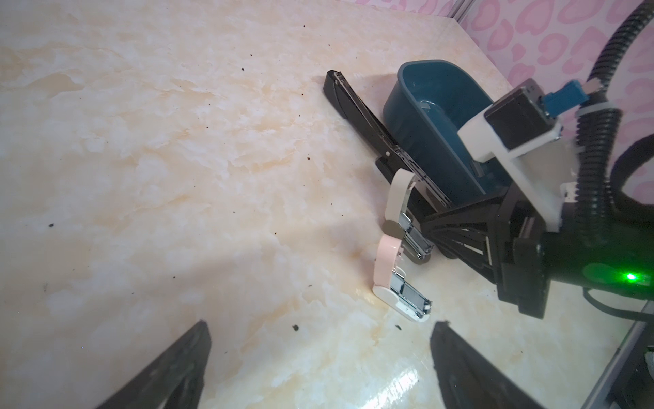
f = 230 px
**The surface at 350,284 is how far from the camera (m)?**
0.231 meters

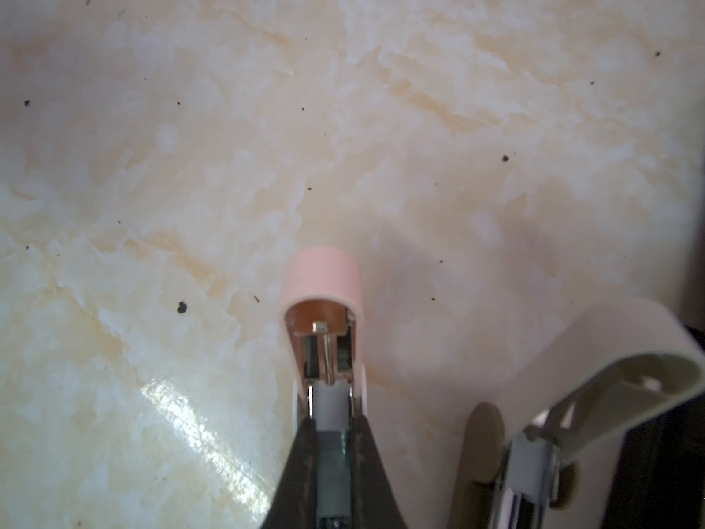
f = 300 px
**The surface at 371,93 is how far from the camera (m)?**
0.165 meters

